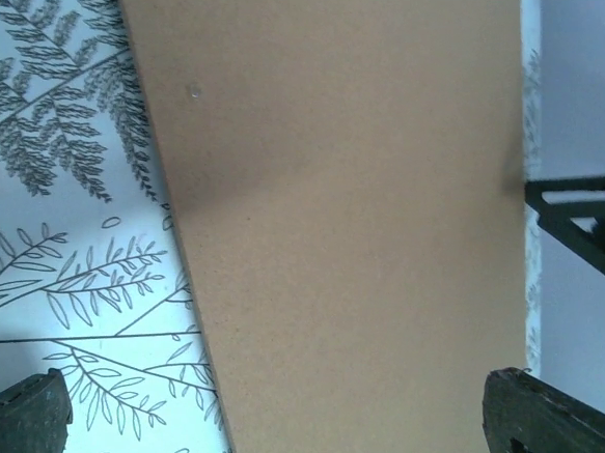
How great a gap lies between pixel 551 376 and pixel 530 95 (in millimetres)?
325

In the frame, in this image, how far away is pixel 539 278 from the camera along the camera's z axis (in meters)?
0.43

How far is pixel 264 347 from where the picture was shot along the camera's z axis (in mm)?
152

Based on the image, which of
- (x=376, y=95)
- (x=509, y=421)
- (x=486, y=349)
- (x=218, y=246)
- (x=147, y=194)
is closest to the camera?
(x=509, y=421)

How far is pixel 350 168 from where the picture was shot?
183mm

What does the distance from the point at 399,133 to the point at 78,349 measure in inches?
6.41

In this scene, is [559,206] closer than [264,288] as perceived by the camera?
No

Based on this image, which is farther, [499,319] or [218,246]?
[499,319]

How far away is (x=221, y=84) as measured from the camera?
130 mm

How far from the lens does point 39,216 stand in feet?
0.30

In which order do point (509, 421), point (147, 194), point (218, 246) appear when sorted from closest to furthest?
1. point (509, 421)
2. point (147, 194)
3. point (218, 246)

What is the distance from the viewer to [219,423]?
0.14 m

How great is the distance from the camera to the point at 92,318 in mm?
104

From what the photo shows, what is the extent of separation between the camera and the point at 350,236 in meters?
0.19

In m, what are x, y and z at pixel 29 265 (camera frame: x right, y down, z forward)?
(-0.059, 0.009, 0.092)

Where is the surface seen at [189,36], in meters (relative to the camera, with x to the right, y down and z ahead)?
(-0.031, -0.052, 0.120)

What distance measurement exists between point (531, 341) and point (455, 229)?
229 mm

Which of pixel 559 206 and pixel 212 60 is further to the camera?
pixel 559 206

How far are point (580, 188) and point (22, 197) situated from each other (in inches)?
14.40

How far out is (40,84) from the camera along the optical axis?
9.1cm

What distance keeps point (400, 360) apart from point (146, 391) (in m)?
0.15

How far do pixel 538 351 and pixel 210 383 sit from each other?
1.373 ft

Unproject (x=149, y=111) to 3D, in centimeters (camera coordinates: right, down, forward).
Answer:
(-3.9, -3.0, 11.2)
